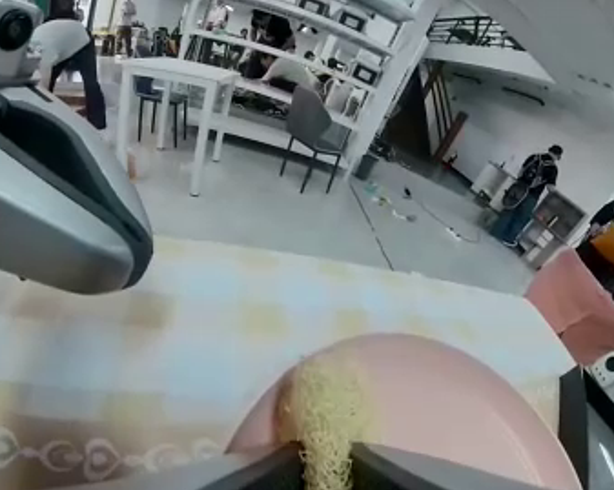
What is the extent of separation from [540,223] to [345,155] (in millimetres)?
3556

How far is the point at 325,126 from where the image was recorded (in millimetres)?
2072

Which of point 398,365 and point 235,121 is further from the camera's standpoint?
point 235,121

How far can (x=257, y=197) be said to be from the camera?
2.145m

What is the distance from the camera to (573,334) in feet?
3.251

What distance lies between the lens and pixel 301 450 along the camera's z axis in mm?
85

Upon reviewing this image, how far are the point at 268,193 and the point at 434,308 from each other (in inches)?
82.20

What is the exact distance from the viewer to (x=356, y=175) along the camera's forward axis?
3550mm

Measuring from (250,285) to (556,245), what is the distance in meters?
5.297

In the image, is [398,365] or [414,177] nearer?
[398,365]

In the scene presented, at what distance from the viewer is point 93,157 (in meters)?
0.099

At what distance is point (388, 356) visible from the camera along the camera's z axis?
0.159 metres

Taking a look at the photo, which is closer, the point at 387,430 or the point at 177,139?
the point at 387,430

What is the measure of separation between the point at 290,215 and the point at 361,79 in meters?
1.804

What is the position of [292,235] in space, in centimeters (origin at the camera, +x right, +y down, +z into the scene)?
(-9.9, -6.4, 188.8)

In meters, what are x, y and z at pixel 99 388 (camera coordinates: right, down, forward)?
(-0.109, 0.068, 0.110)

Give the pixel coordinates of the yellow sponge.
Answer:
(328,407)

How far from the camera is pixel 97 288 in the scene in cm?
8.3
